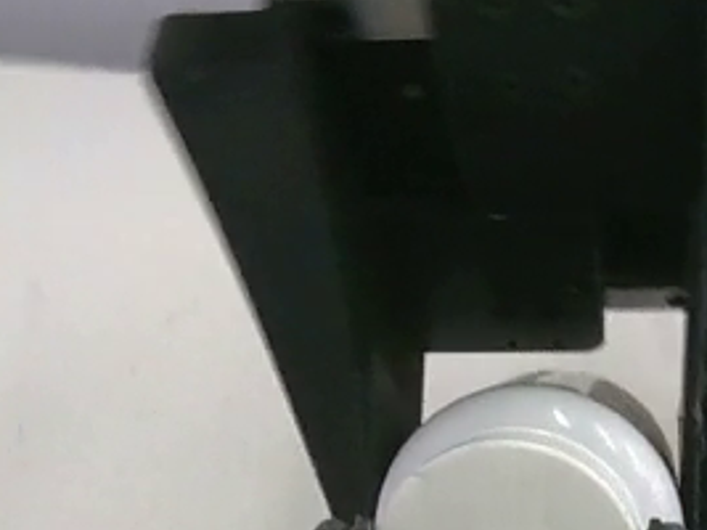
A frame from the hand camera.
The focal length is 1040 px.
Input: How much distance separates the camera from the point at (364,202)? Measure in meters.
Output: It's about 0.188m away.
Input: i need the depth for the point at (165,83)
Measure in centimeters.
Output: 16.1cm from the camera.
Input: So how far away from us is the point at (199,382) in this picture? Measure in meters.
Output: Somewhere near 0.494m.
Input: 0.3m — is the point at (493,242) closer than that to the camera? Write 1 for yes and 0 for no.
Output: 1
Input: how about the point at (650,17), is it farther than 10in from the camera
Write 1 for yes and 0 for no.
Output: 0
